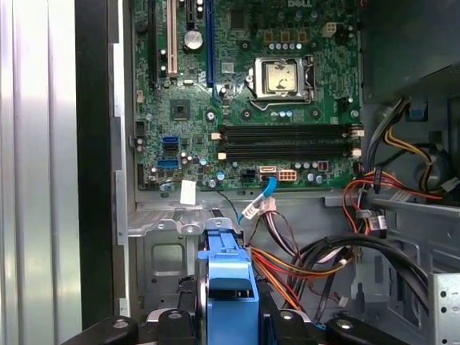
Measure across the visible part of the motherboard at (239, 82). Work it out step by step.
Actual span ≈ 24.5 cm
Opposite edges: (135, 83), (358, 81)
Span in pixels = sqrt((358 - 135)^2 + (83 - 81)^2) = 223 px
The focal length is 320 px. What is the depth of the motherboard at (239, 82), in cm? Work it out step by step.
Depth = focal length * actual span / span in pixels = 320 * 24.5 / 223 = 35.2 cm
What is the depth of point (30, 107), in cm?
35.5
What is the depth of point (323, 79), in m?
0.346
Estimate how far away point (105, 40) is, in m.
0.184
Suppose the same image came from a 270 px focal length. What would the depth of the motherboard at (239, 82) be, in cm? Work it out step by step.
Depth = focal length * actual span / span in pixels = 270 * 24.5 / 223 = 29.7 cm
